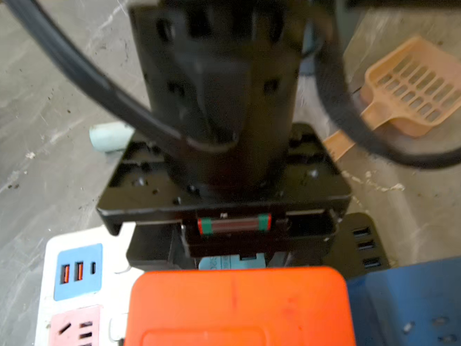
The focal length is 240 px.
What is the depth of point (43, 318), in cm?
16.1
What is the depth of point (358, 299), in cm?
10.8
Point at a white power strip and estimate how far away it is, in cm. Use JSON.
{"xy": [120, 275], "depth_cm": 17.0}
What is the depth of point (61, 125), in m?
0.266
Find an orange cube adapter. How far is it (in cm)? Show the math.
Pixel: (241, 341)
Endpoints: (125, 341), (354, 341)
Apparent size = 354 - 125 = 229 px
Real size ~ 5.8 cm
Depth = focal length * real size / apparent size = 240 * 5.8 / 229 = 6.1 cm
